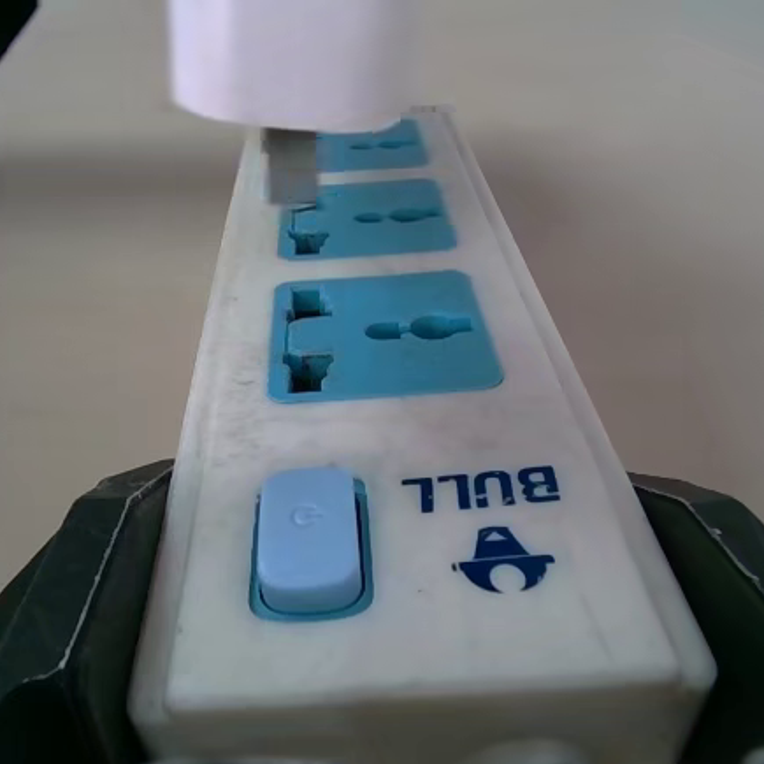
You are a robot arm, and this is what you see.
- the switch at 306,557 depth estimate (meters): 0.07
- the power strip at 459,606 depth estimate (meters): 0.07
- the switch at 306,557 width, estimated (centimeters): 1
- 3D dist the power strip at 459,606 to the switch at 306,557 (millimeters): 16
